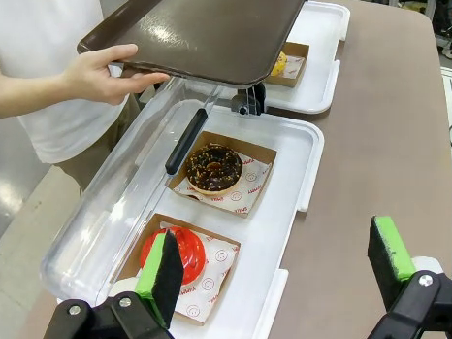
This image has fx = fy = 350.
<question>How wide is the chocolate donut, for grasping purposes? (Unit: centimeters) Number only.</question>
<answer>9.1</answer>
<question>Tell me the distance from the viewpoint to the tray seen at (211, 21). (Unit: centimeters) Number only.</question>
<answer>56.0</answer>
<question>distance from camera to the chocolate donut? (Unit: centimeters) Number only.</question>
<answer>56.4</answer>
